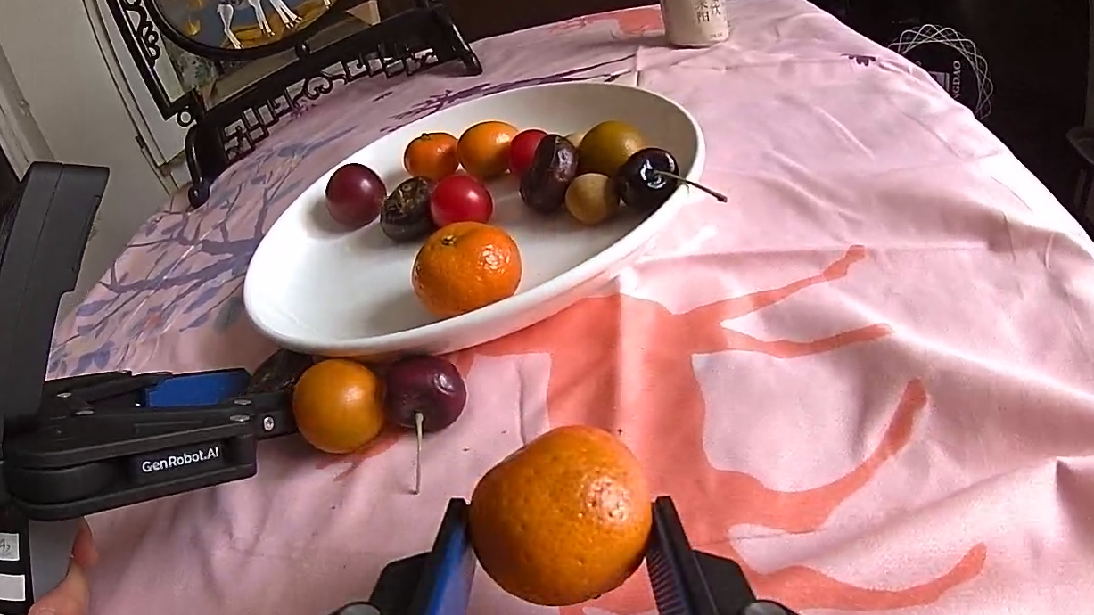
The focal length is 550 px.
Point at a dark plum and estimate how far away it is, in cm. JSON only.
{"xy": [424, 393], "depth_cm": 19.2}
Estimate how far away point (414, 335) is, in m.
0.187
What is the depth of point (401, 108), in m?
0.509
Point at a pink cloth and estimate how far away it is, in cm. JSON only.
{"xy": [884, 347], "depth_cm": 17.1}
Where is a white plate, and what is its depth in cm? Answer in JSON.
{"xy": [324, 291], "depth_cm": 27.9}
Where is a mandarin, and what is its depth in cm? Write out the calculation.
Pixel: (468, 267)
Endpoints: (412, 284), (518, 249)
Span in the image = √((518 - 412)² + (284 - 249)²) = 112 px
Real span ≈ 4.5 cm
Depth = focal length · real span / span in the image = 550 · 4.5 / 112 = 22.1 cm
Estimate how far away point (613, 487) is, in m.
0.108
